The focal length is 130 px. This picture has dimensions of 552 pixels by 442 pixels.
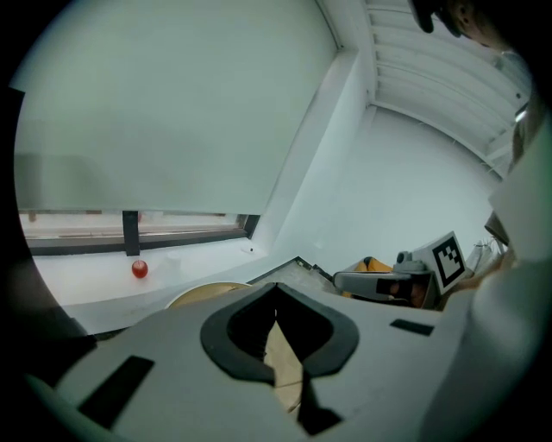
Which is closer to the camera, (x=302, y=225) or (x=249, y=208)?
(x=249, y=208)

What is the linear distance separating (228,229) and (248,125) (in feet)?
2.716

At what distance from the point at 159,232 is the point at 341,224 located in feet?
6.453

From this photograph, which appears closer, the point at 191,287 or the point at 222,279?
the point at 191,287

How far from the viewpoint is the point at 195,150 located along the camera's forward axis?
19.14 inches

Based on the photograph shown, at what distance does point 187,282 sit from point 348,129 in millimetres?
1910

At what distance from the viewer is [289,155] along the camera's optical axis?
3.240 ft

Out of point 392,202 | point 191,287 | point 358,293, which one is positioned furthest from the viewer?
point 392,202

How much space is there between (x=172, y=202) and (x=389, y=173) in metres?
2.248

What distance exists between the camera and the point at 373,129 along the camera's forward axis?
1.398 metres

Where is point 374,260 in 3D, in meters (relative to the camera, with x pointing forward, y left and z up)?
(1.410, -1.254, -0.489)

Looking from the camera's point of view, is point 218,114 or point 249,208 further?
point 249,208

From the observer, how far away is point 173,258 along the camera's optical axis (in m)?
0.522

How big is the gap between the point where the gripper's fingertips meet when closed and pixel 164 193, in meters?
0.644

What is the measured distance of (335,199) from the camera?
1750mm

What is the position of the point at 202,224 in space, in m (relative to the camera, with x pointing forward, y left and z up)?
(0.985, 0.608, -0.023)

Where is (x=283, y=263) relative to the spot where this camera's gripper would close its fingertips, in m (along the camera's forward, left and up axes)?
(1.506, -0.077, -0.477)

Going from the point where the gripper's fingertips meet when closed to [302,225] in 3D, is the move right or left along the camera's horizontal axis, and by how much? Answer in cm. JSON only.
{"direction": "right", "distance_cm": 27.0}

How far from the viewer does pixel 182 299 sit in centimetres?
41.9

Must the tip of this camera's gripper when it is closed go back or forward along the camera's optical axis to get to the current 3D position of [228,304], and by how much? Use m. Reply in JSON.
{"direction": "back", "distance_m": 0.037}

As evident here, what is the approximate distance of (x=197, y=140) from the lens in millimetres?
471

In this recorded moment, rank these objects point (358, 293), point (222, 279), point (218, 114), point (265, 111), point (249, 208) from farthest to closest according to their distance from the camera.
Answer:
point (249, 208) > point (222, 279) > point (265, 111) > point (218, 114) > point (358, 293)

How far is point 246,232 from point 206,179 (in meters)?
0.700

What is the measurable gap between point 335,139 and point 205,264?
1.436 m

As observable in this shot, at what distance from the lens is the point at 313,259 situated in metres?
1.936

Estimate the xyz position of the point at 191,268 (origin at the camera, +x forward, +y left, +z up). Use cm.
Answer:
(63.9, 48.2, -25.9)

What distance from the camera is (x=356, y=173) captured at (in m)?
1.590
